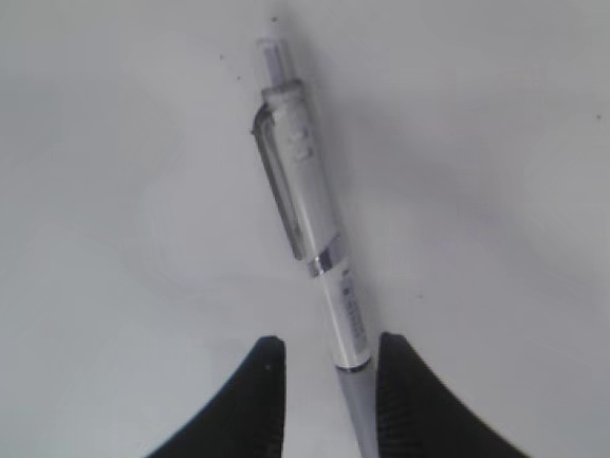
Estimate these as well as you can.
Query: Left/right offset of the pen at (287, 143) with respect to the end effector?
Result: left 0.011 m
